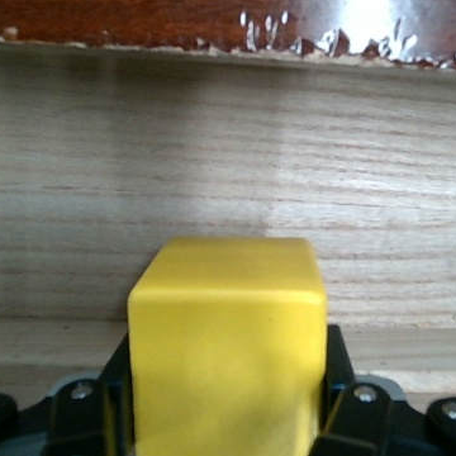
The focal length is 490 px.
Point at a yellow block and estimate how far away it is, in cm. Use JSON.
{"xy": [227, 313], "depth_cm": 12.6}
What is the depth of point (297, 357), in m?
0.128
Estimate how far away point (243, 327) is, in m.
0.126
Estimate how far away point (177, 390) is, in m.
0.128
